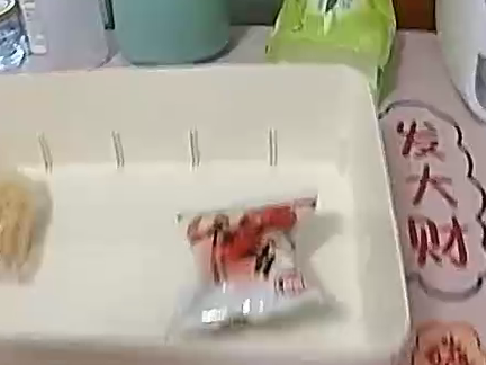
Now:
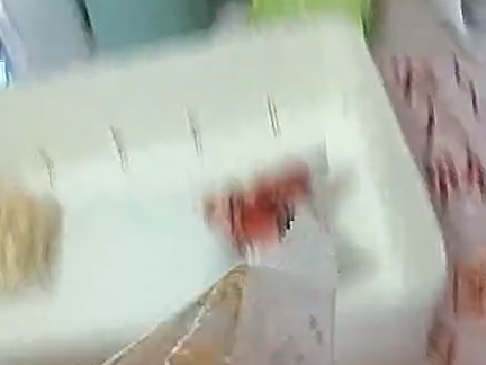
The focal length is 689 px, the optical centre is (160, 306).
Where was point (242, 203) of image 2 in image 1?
[226, 232]
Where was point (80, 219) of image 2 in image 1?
[68, 217]
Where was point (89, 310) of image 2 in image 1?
[60, 307]
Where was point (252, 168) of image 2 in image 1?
[242, 200]
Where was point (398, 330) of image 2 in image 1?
out of view
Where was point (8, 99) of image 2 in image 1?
[19, 85]
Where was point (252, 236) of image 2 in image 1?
[230, 265]
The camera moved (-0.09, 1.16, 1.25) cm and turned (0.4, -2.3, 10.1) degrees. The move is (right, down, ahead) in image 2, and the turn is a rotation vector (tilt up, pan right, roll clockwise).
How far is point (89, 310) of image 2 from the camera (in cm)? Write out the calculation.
In image 1: (60, 307)
Lens distortion: small
With the camera's turn undone = (60, 307) rotated by (-0.4, 2.3, -10.1) degrees = (90, 327)
Parallax in y = 327 - 310 = 17 px
Pixels from centre = 327 - 306 = 21 px
Depth = (focal length · move down - pixels from centre · move ahead) / parallax = (689 · 1.16 - 21 · 1.25) / 17 = (799.24 - 26.25) / 17 = 772.99 / 17 = 45.5 cm
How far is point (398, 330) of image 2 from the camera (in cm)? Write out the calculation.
In image 1: out of view, so can't triangulate
Estimated depth ≈ 30.5 cm
